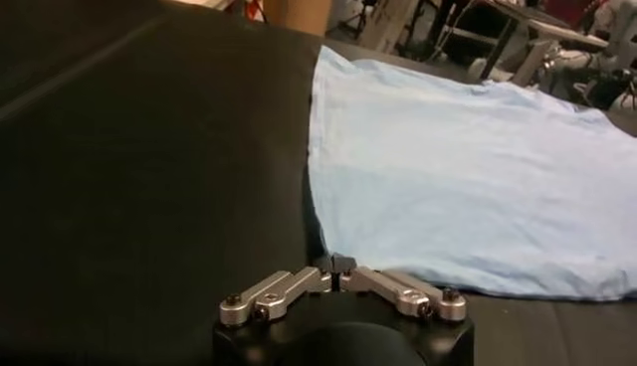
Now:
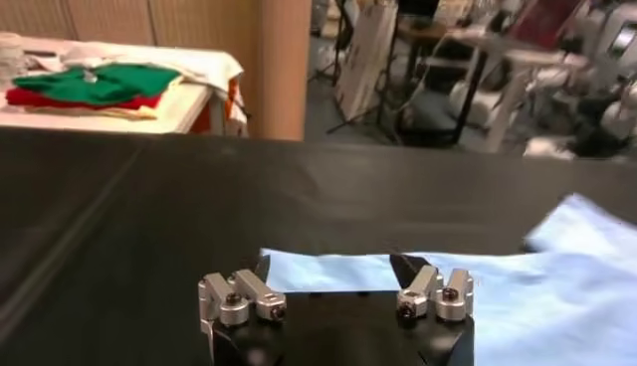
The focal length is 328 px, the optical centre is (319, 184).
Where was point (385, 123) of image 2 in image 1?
hidden
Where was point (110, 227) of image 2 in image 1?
[146, 51]
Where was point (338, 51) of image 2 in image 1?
[366, 5]
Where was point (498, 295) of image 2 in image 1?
[451, 150]
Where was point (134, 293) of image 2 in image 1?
[164, 89]
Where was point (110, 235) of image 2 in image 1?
[146, 55]
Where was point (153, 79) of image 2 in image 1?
out of view
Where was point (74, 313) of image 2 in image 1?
[118, 89]
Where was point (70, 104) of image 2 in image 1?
out of view
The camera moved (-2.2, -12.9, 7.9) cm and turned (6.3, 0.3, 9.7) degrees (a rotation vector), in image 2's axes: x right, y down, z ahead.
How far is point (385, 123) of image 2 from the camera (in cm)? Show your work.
In image 1: hidden, so can't triangulate
Estimated depth ≈ 251.2 cm
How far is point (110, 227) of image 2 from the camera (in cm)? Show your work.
In image 1: (146, 51)
Lens distortion: small
Corrected for the turn = (146, 51) rotated by (-6.3, -0.3, -9.7) degrees = (133, 121)
Disparity in y = 121 - 227 = -106 px
Pixels from centre = 121 - 184 = -63 px
Depth = (focal length · move down - pixels from centre · move ahead) / disparity = (328 · (-12.9) - (-63) · 7.9) / (-106) = (-4231.2 - (-497.7)) / (-106) = -3733.5 / (-106) = 35.2 cm
